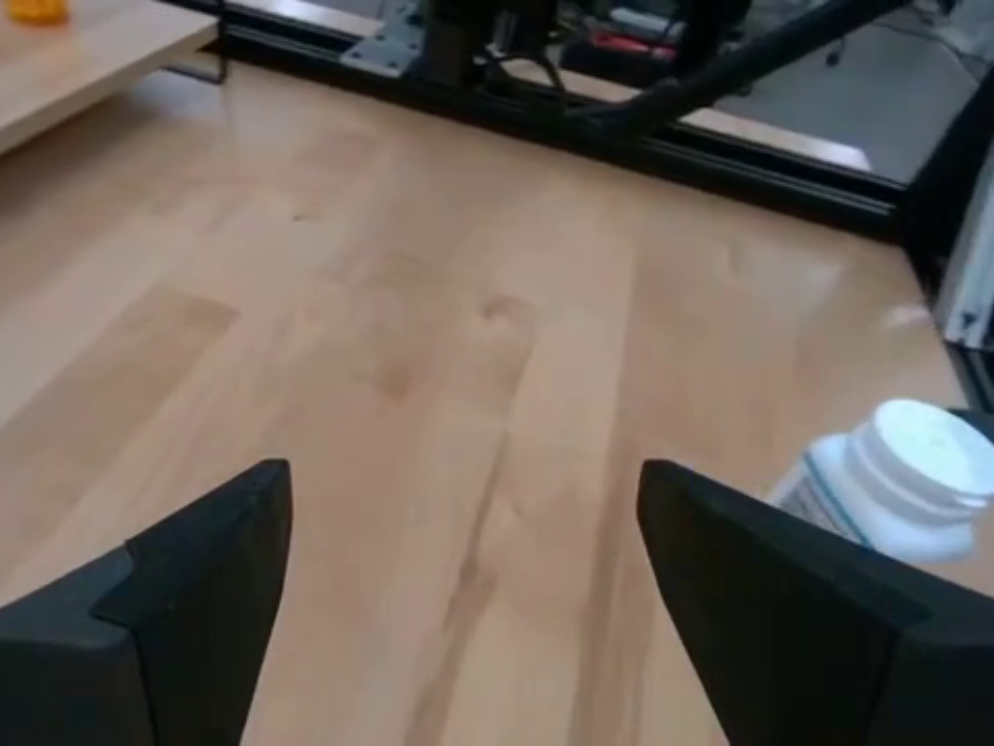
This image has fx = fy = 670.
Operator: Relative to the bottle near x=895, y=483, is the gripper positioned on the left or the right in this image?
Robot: left
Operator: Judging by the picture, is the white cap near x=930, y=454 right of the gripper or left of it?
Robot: right
